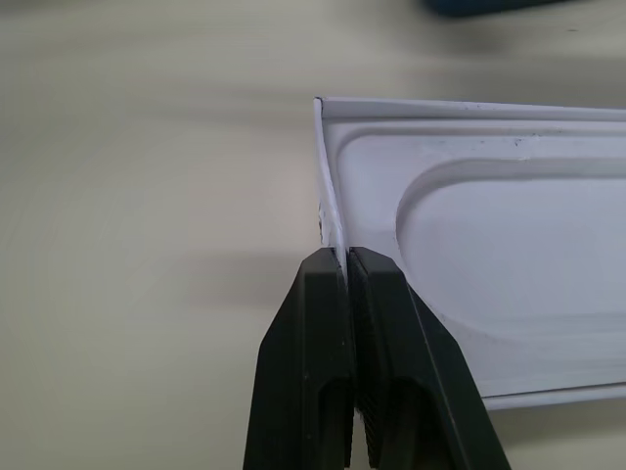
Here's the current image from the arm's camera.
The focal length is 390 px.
Query: distance from camera to the spot at 494,319?
Result: Approx. 10 cm
Query: Guess how far the spot at 330,138 is from the lens.
Result: Approx. 12 cm
Query: In three-dimensional space, how far apart are the spot at 539,151 and the spot at 351,175?
Result: Approx. 7 cm
